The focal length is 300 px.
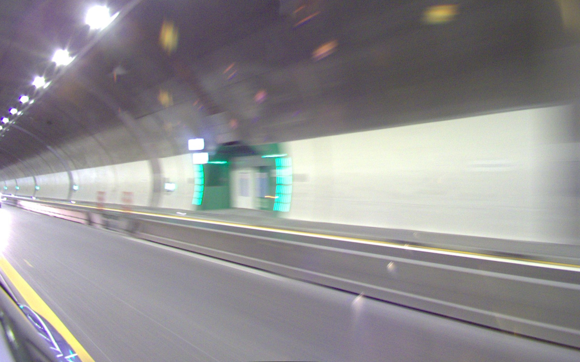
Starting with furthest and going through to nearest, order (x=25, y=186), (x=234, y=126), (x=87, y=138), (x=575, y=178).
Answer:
(x=25, y=186)
(x=87, y=138)
(x=234, y=126)
(x=575, y=178)

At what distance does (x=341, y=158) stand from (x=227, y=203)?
7638mm

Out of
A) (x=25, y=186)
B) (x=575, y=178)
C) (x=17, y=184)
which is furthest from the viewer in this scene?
(x=17, y=184)

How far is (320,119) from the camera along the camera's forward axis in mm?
10380

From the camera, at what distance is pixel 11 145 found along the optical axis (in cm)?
3771

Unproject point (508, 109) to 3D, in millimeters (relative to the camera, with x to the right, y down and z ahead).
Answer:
(5256, -1608, 7090)

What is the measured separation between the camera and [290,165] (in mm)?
11892

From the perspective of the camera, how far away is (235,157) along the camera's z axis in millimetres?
15486

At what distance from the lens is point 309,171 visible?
11.3m

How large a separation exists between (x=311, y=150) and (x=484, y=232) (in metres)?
5.86

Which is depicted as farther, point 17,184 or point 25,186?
point 17,184

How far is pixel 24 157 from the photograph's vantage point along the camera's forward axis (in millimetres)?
40570

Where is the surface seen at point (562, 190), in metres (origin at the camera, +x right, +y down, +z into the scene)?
(6.13, 0.23, 6.67)

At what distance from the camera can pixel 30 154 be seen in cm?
3719

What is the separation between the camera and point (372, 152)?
956 cm

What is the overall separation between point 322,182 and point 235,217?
4.46 metres

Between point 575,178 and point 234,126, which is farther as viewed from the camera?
point 234,126

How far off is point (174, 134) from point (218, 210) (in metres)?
4.72

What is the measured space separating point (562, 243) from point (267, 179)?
1049 centimetres

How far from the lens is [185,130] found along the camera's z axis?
1553 centimetres

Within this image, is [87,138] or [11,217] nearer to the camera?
[11,217]

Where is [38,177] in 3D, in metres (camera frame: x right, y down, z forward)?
(-35.89, -0.30, 43.77)

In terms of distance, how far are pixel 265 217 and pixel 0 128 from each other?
33459 millimetres
